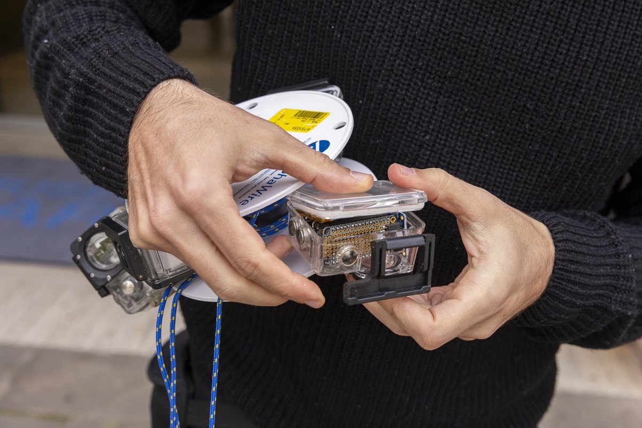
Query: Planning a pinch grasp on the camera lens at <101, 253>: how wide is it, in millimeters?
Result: 25 millimeters
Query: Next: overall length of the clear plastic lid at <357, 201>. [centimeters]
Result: 7.2 centimeters
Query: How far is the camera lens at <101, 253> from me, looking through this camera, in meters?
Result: 0.529 meters
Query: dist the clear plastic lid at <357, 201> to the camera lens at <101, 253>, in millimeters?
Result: 192 millimeters
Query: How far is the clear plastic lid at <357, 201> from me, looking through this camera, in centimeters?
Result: 42.7 centimeters
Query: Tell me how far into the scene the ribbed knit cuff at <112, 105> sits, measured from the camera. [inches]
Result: 18.8 inches
